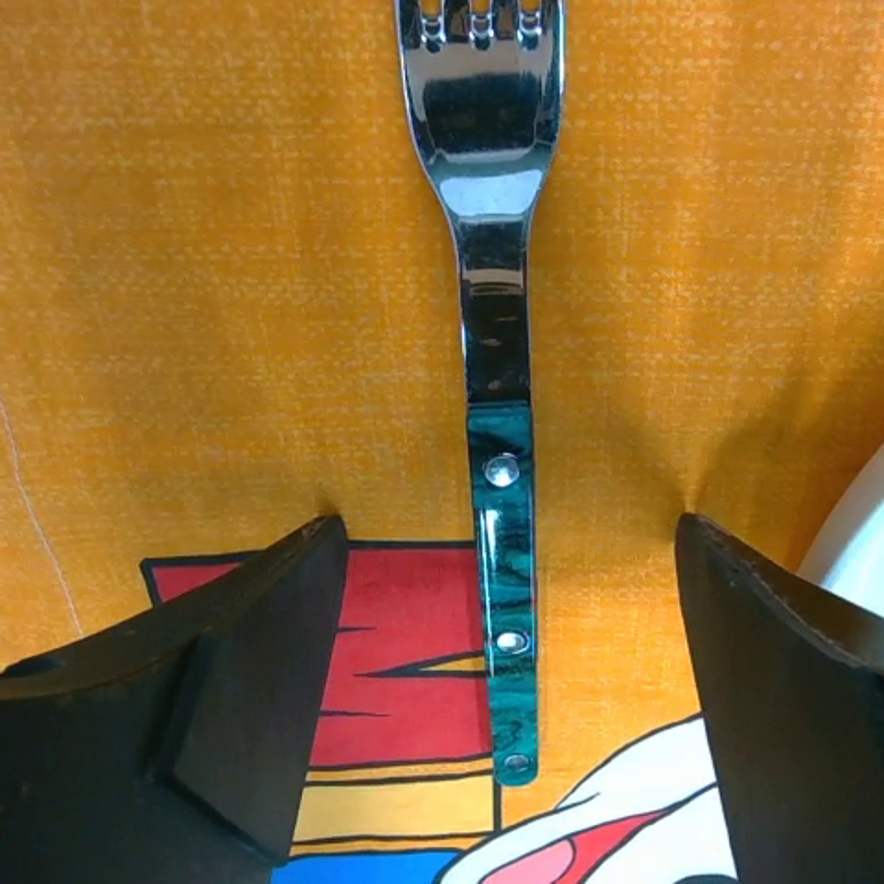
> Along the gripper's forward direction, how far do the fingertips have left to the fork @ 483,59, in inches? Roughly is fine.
1
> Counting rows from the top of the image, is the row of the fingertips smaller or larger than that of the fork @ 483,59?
larger
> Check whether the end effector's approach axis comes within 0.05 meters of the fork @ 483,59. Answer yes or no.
no
